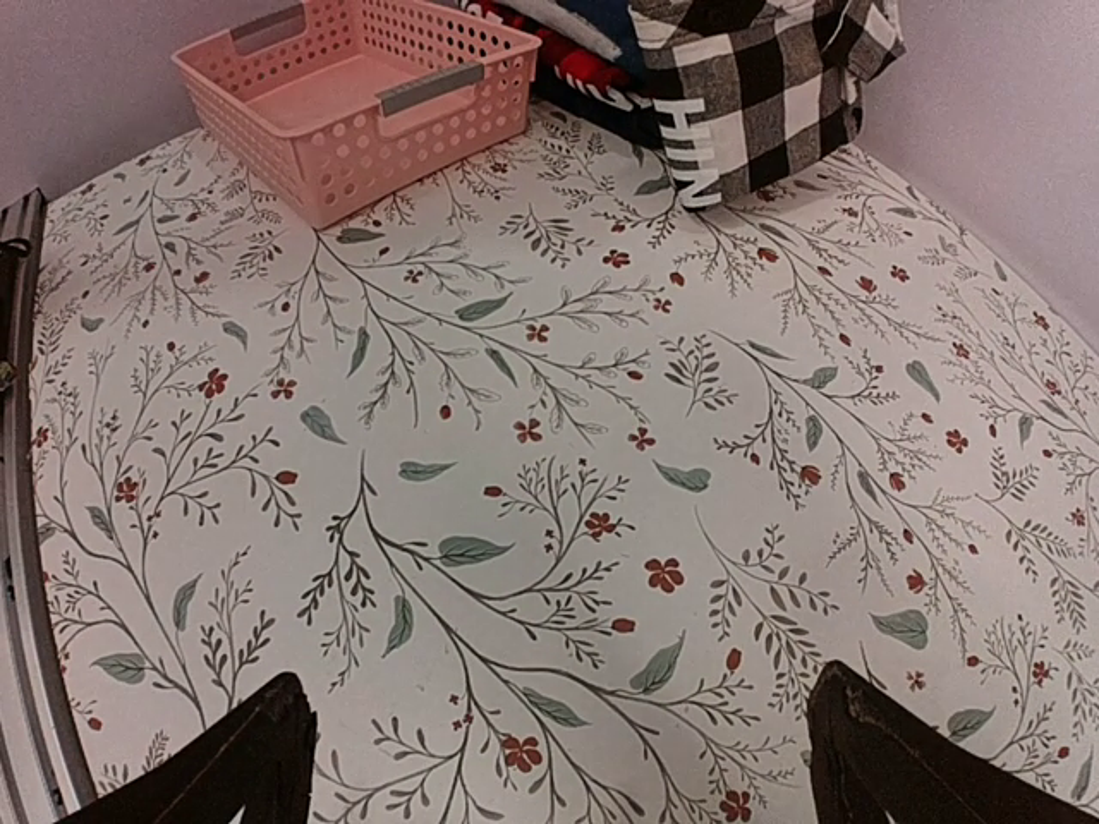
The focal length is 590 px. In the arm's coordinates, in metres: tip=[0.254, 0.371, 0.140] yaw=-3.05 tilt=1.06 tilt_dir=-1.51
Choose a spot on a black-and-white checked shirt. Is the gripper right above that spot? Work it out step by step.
Black-and-white checked shirt: at (758, 81)
Spot straight below the gripper: (544, 743)
Gap right in the image ~ 0.128 m
Gap up in the image ~ 0.324 m
Image right, in the arm's axes = (cos(yaw), sin(yaw)) = (cos(-3.05), sin(-3.05)) = (-0.996, -0.091)
Image up, in the arm's axes = (-sin(yaw), cos(yaw)) = (0.091, -0.996)
Move = gap right * image right + gap up * image up = 0.128 * (-0.996, -0.091) + 0.324 * (0.091, -0.996) = (-0.098, -0.334) m
Target = tip + move = (0.254, 0.371) + (-0.098, -0.334) = (0.156, 0.037) m
Length of the move = sqrt((-0.098)**2 + (-0.334)**2) = 0.348 m
Lined up (within 0.02 m)? 0.348 >= 0.02, so no
